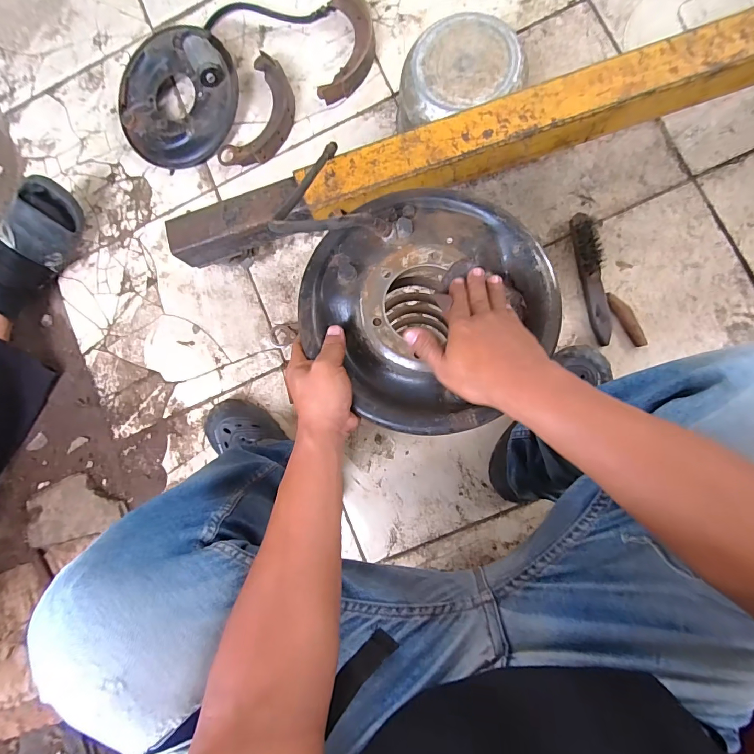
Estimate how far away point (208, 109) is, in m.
0.732
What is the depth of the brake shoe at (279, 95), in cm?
78.3
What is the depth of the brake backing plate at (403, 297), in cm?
40.6
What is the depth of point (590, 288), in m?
0.653
